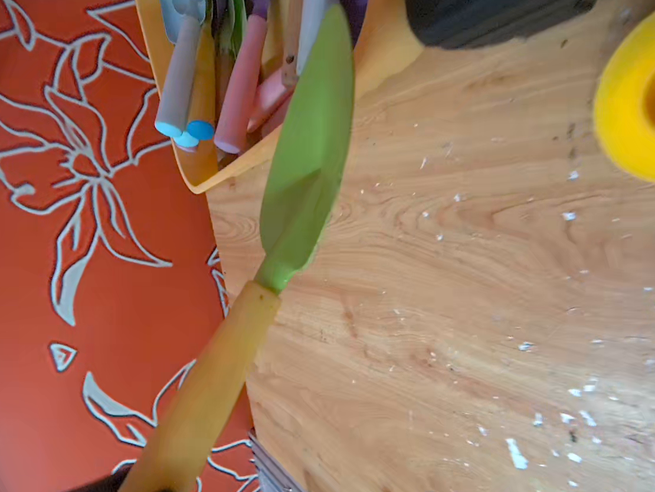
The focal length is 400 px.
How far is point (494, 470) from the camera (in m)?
0.279
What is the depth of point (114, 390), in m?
0.635
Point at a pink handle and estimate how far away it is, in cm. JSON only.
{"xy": [249, 61], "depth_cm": 33.6}
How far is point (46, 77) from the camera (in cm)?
54.4
